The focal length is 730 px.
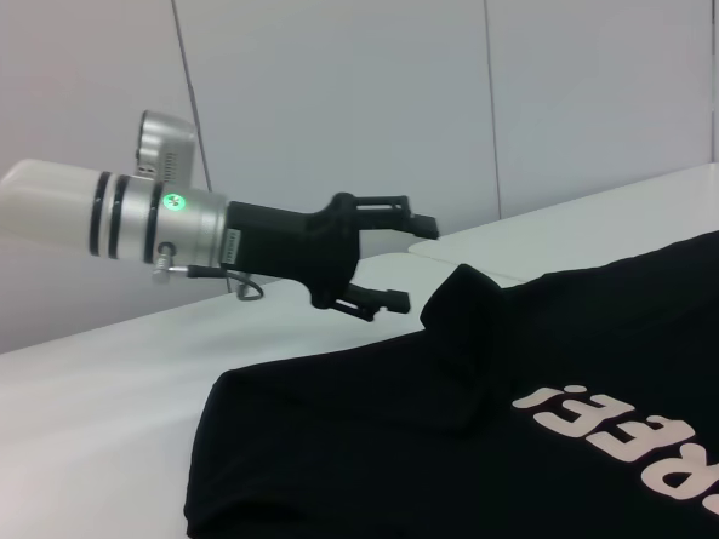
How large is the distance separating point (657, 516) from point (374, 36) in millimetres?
713

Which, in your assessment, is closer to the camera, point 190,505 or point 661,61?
point 190,505

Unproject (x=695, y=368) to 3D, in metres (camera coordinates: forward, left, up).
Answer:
(0.487, -0.221, -0.066)

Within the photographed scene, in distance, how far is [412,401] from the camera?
489mm

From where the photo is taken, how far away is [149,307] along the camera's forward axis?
0.865 metres

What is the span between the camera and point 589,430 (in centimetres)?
42.5

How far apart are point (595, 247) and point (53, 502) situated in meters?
0.599

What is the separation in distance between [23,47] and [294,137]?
0.999 ft

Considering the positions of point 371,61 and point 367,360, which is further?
point 371,61

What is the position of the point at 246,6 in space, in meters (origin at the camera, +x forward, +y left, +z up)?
(0.849, 0.129, 0.300)

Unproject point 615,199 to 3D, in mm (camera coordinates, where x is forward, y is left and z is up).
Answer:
(1039, -359, 99)

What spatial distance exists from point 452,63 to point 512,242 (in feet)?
0.858

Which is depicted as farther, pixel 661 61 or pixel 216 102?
pixel 661 61

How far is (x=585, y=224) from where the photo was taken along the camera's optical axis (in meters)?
0.917

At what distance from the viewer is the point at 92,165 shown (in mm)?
813

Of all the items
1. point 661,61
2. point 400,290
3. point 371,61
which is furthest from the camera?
point 661,61

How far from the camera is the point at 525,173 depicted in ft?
3.447

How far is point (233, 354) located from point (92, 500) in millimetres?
222

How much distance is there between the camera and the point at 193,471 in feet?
1.404

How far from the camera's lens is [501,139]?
40.27 inches

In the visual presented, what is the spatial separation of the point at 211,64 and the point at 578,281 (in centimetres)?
47.3

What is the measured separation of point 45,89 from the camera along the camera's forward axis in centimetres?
78.1

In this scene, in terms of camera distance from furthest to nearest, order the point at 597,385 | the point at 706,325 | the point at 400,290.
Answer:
the point at 400,290 > the point at 706,325 > the point at 597,385
